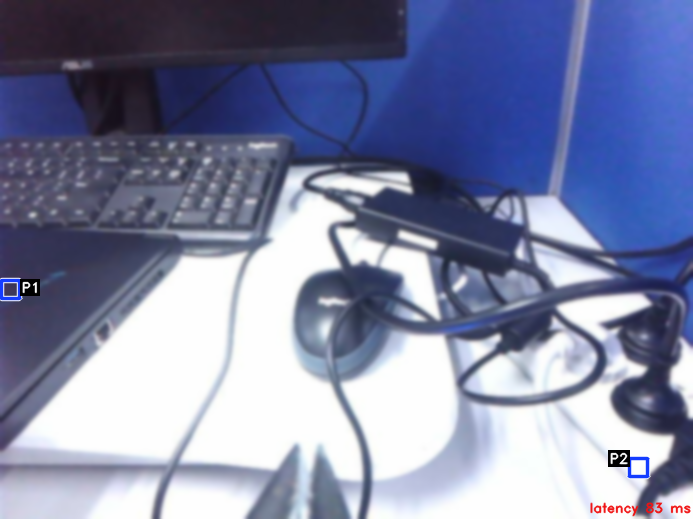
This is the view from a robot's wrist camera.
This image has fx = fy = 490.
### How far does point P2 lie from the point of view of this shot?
Approx. 25.7 centimetres

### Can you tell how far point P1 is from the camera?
Approx. 33.5 centimetres

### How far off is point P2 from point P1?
Approx. 39.9 centimetres

